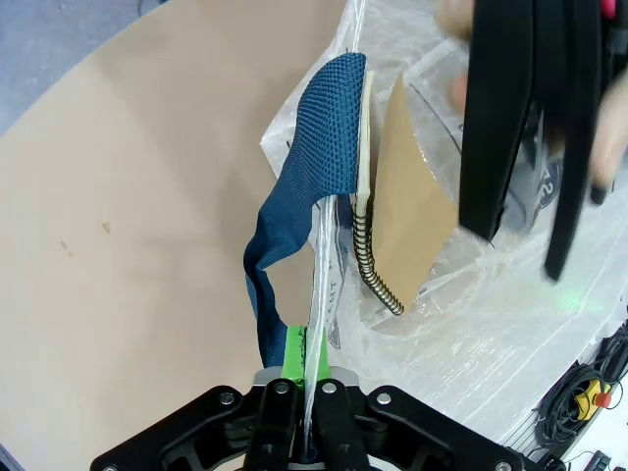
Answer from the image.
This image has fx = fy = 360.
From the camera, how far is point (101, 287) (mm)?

337 mm.

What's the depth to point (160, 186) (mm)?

347 mm.

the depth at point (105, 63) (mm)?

324 mm.

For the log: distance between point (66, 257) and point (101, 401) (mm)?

174 mm.

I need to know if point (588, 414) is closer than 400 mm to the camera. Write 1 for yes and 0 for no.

0

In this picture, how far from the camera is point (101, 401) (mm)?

339 mm.

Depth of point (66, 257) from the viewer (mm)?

327 mm.

